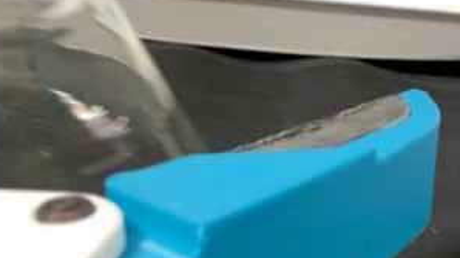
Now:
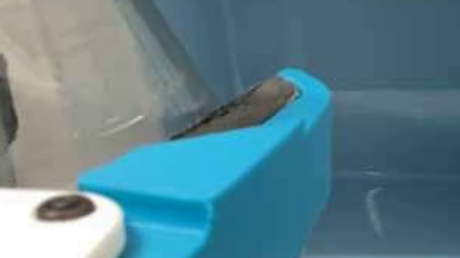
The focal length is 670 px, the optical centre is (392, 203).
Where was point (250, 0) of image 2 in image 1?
out of view
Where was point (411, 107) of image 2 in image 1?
out of view
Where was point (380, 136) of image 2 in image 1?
out of view
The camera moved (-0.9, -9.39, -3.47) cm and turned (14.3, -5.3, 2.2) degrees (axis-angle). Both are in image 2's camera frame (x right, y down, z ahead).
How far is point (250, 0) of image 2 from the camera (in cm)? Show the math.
Match in image 1: out of view, so can't triangulate
Depth by eye ≈ 45.2 cm
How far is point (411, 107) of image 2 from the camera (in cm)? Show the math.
Match in image 1: out of view, so can't triangulate
Depth by eye ≈ 48.2 cm
